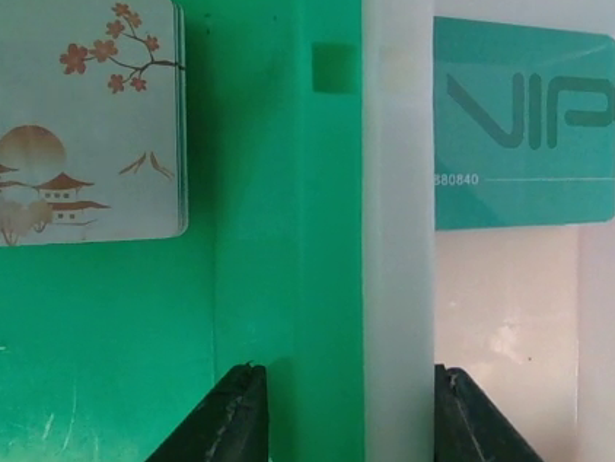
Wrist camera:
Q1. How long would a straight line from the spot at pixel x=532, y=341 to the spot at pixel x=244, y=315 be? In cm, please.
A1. Approximately 11.4 centimetres.

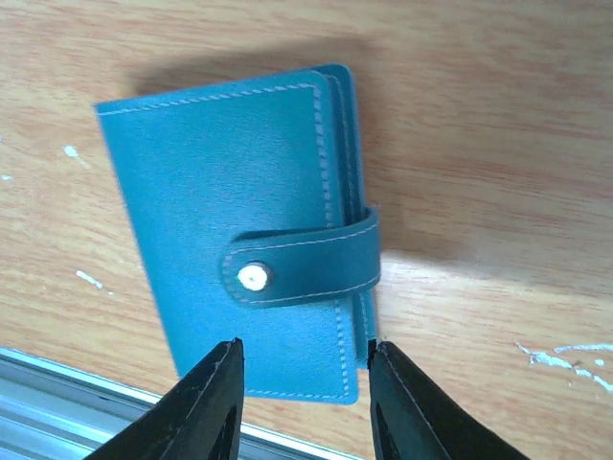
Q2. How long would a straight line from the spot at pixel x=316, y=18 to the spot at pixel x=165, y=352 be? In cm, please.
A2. Approximately 14.6 centimetres.

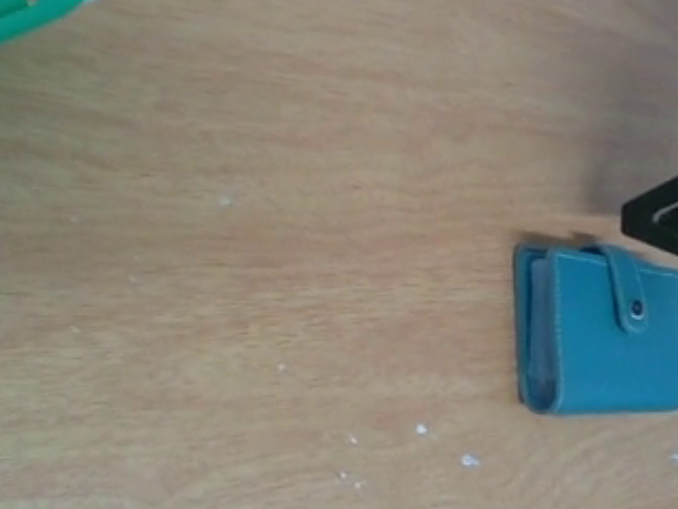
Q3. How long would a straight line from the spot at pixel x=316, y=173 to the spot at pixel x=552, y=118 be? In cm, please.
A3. Approximately 14.6 centimetres.

